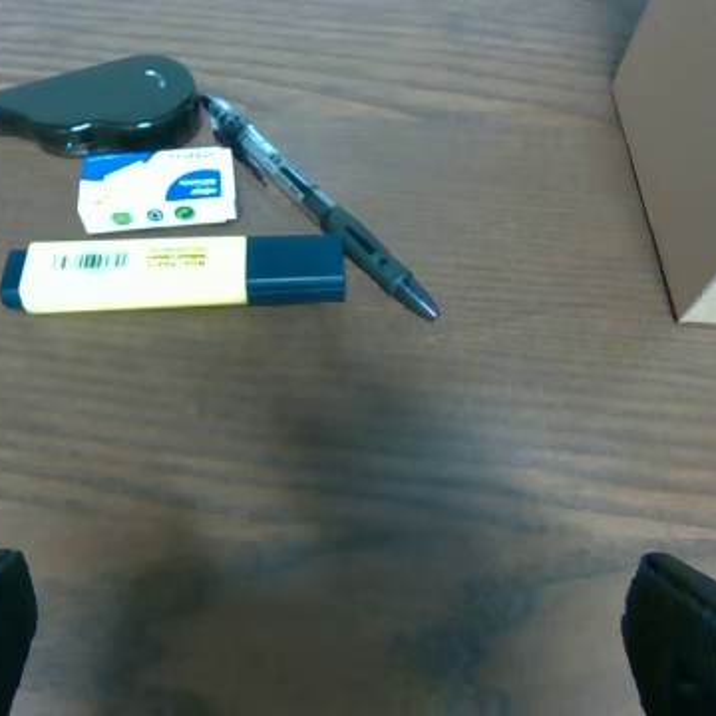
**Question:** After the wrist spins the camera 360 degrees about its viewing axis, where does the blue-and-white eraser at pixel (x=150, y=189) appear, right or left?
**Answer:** left

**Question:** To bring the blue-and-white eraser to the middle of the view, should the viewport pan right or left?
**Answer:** left

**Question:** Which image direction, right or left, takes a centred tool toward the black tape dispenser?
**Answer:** left

